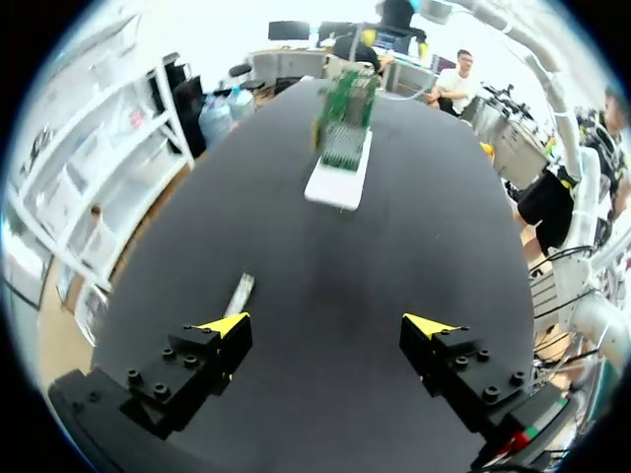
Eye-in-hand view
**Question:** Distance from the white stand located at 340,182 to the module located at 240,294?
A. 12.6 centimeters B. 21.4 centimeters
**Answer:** B

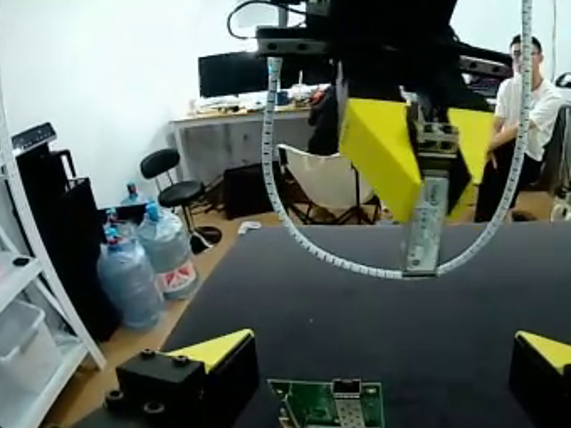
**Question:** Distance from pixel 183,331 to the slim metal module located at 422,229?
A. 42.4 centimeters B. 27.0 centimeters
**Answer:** A

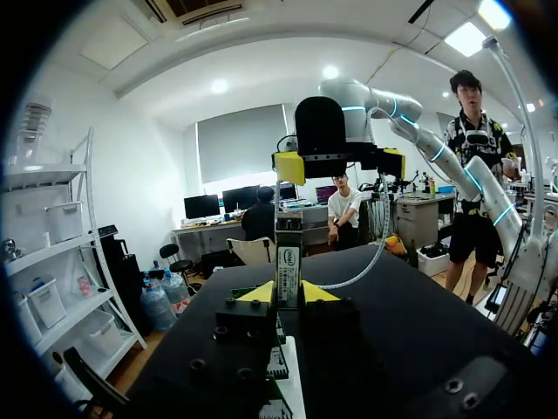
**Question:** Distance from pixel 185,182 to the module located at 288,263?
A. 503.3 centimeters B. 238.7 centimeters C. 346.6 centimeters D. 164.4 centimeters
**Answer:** C

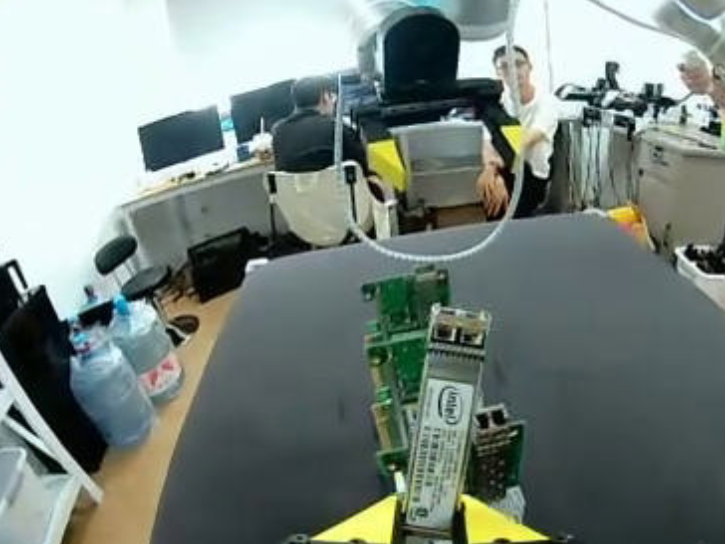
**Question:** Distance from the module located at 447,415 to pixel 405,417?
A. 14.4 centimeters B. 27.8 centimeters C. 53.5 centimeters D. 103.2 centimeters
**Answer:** A

